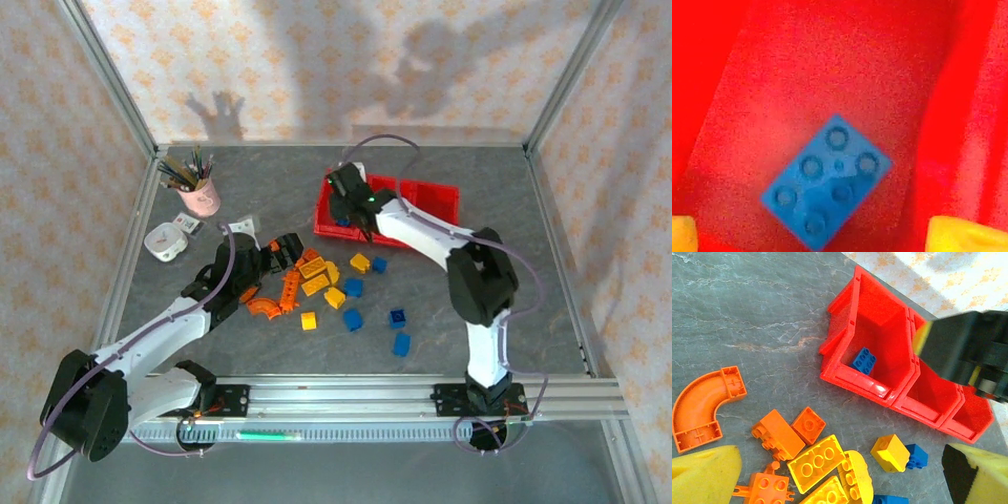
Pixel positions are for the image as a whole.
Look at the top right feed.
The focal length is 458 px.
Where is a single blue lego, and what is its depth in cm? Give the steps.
Position in the image: (828, 182)
Endpoints: (787, 227), (866, 138)
Size in pixels = √((866 − 787)² + (227 − 138)²) = 119 px
Actual size ≈ 4.8 cm
Depth = focal length × actual size / size in pixels = 458 × 4.8 / 119 = 18.5 cm
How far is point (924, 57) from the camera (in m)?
0.218
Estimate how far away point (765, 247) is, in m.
0.197
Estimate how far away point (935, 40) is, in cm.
22.0
